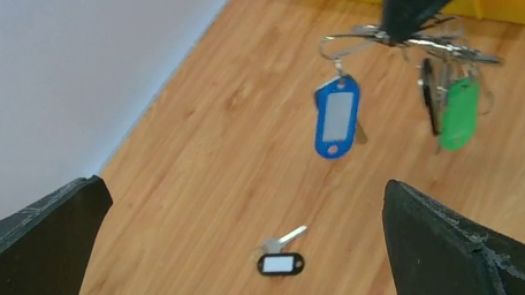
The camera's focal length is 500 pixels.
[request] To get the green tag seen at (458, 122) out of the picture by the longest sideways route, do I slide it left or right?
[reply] Left.
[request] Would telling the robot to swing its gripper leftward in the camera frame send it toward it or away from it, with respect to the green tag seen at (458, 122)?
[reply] Away from it.
